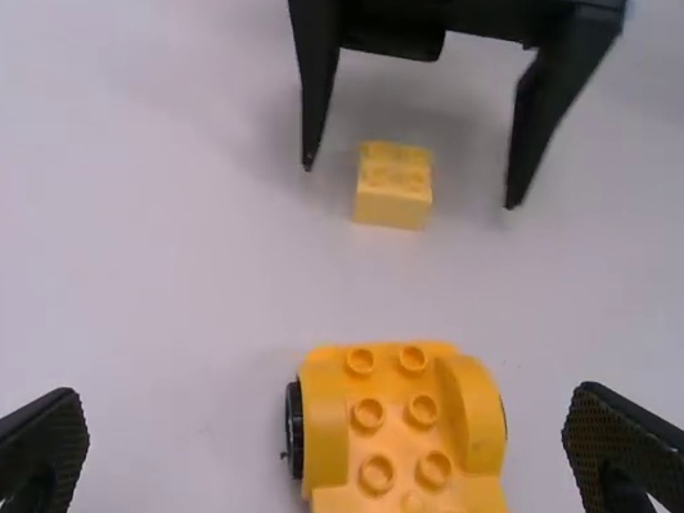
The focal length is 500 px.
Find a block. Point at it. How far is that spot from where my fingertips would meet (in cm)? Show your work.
Where the fingertips would meet: at (327, 413), depth ≈ 9.5 cm
Block: at (395, 185), depth ≈ 21.3 cm
Forward = object depth − fingertip depth = 21.3 − 9.5 = 11.8 cm
Right of the fingertips ≈ 2.9 cm
Down from the fingertips ≈ -5.4 cm
Total distance = √(forward² + right² + down²) = √(11.8² + 2.9² + (-5.4)²) = 13.3 cm
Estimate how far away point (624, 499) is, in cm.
8.1
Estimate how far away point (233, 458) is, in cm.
15.2
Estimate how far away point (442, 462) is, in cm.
13.5
